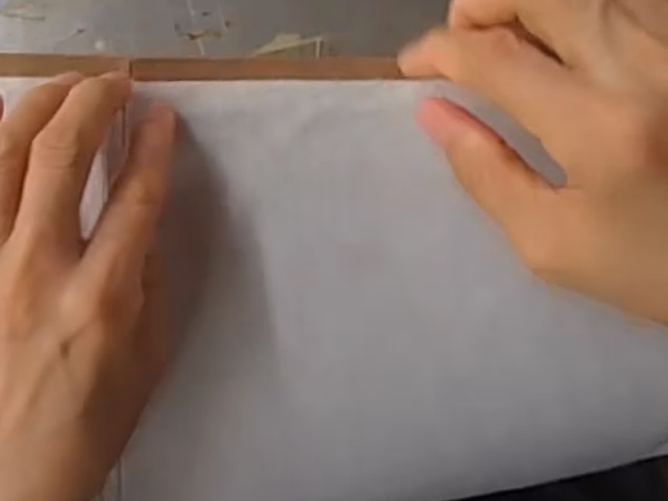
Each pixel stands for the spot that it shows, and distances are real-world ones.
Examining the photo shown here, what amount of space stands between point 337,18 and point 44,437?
0.18 m

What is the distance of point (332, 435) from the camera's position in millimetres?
313

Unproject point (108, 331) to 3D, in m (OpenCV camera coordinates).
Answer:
(-0.068, 0.025, 0.245)

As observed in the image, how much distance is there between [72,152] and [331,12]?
11.3 cm

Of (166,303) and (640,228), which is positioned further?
(166,303)

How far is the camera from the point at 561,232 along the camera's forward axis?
25.5cm

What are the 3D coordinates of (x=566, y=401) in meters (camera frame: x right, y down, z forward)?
(0.083, 0.054, 0.318)

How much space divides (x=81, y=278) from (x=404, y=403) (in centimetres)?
13.3

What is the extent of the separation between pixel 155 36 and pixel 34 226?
0.321ft

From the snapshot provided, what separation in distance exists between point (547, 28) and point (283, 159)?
0.10m

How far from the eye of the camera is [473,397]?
1.030 ft

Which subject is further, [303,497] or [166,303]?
[303,497]

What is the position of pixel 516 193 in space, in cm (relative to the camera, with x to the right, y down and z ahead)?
(5.4, -1.7, 25.9)

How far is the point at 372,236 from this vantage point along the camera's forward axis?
0.30 m

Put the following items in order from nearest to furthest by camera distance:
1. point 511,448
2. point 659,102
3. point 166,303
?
1. point 659,102
2. point 166,303
3. point 511,448

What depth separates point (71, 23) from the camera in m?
0.30

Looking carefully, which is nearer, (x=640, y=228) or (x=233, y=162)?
(x=640, y=228)

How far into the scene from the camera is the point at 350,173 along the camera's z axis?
30.3 centimetres

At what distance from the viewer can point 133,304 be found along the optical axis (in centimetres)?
25.7

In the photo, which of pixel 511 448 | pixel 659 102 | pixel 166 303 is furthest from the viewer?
pixel 511 448

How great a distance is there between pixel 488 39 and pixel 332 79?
7.2cm

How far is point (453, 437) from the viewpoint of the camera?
0.32 metres

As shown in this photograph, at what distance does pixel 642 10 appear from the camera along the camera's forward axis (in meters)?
0.24
